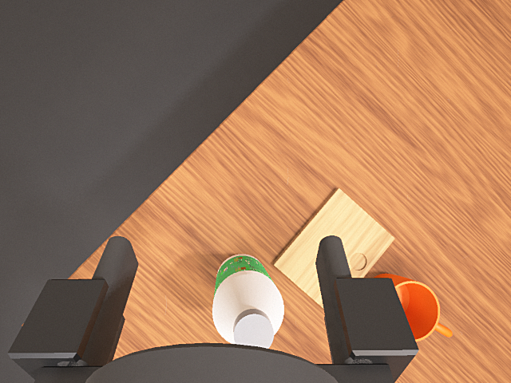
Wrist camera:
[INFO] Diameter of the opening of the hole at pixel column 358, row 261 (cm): 2cm
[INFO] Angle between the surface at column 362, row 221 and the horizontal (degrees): 0°
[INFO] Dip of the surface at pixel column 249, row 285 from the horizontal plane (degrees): 62°
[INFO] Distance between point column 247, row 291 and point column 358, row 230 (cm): 21cm
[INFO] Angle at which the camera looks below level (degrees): 84°
